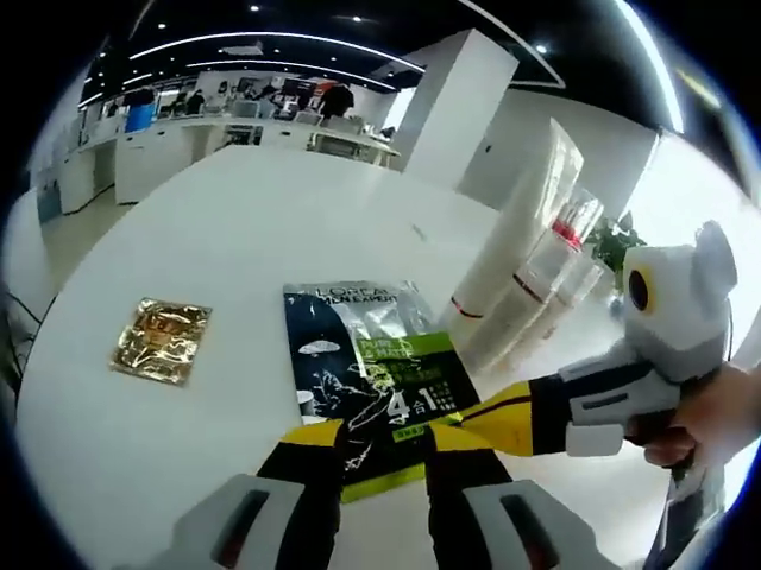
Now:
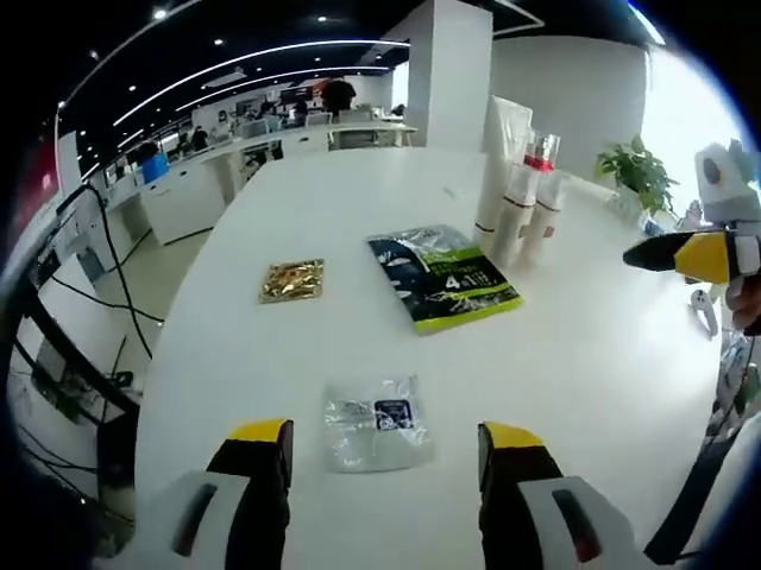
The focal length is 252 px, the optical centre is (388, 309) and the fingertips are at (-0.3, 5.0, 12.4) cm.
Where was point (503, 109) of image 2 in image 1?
[555, 153]
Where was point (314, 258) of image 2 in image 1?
[202, 303]
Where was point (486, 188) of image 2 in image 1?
[491, 253]
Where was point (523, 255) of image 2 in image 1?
[507, 358]
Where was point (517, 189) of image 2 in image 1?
[538, 268]
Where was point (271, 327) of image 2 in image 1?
[107, 418]
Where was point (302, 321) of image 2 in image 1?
[147, 421]
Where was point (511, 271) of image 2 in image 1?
[485, 378]
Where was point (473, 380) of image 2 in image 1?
out of view
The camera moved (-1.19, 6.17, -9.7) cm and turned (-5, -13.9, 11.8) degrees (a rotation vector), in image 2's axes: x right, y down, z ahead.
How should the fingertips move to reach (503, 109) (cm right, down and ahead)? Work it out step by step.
Same point in image 1: (555, 153)
Lens distortion: noticeable, but triangulation still works here
With the camera's turn undone = (555, 153) rotated by (5, 13.9, -11.8) degrees = (627, 32)
Disparity in x = 627 − 503 = 124 px
Pixels from centre = 627 − 388 = 239 px
Depth = (focal length × move right − pixels from centre × move ahead) ÷ disparity = (252 × (-1.19) − 239 × (-9.7)) ÷ 124 = (-299.88 − (-2318.3)) ÷ 124 = 2018.42 ÷ 124 = 16.3 cm
Right of the camera ≈ 10.9 cm
Down from the camera ≈ -19.0 cm
Offset = (right, down, depth) − fingertips = (10.9, -19.0, 16.3) − (-0.3, 5.0, 12.4) = (11.2, -24.0, 3.9) cm
If I closed now, would that point be between the fingertips? no
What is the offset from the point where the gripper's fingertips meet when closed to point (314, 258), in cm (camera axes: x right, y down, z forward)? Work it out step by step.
Same point in image 1: (202, 303)
Lens distortion: too large to triangulate
Depth ≈ 26.2 cm
Right of the camera ≈ -8.1 cm
Down from the camera ≈ -5.6 cm
Offset = (right, down, depth) − fingertips = (-8.1, -5.6, 26.2) − (-0.3, 5.0, 12.4) = (-7.8, -10.6, 13.8) cm
If I closed now, would that point be between the fingertips? no
